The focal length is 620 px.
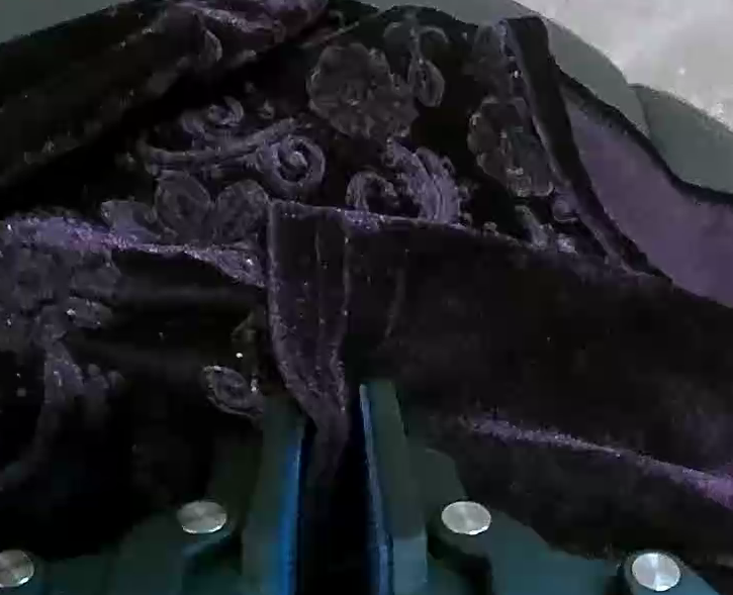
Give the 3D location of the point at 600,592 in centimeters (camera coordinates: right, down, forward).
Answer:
(2.8, 3.6, 6.5)

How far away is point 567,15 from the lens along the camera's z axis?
0.319 meters

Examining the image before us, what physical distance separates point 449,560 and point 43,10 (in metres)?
0.174

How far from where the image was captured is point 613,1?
30.9 centimetres

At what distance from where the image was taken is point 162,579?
0.211ft

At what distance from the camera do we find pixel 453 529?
76 mm

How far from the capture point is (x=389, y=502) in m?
0.080

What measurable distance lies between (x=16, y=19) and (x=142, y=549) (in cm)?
15.2

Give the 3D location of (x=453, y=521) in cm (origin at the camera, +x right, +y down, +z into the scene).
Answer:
(1.2, 3.0, 7.8)

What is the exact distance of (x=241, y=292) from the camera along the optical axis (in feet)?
0.417

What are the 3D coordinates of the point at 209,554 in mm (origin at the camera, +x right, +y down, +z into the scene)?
(-19, 33, 72)

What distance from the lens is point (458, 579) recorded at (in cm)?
7.1

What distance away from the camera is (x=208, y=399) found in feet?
0.382

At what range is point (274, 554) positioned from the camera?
0.072 metres
